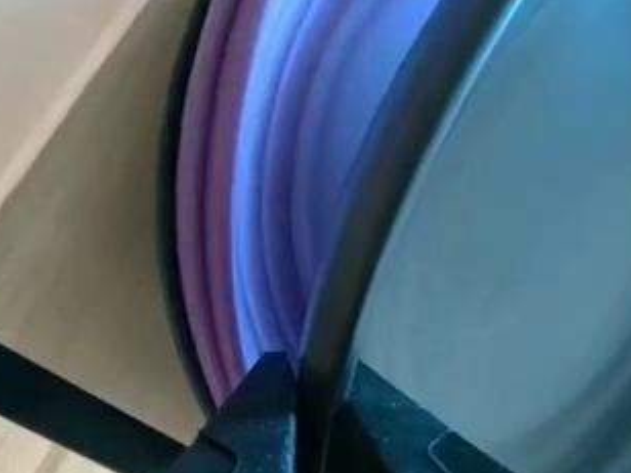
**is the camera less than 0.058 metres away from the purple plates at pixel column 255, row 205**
No.

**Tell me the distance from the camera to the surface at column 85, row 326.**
Roughly 0.148 metres from the viewpoint.

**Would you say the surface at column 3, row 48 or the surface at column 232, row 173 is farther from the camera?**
That's the surface at column 3, row 48.

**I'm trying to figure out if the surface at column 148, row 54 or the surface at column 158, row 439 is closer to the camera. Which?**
That would be the surface at column 158, row 439.

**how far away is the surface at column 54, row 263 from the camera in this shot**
Close to 0.143 metres.

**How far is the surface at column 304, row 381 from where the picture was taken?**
0.091 metres.

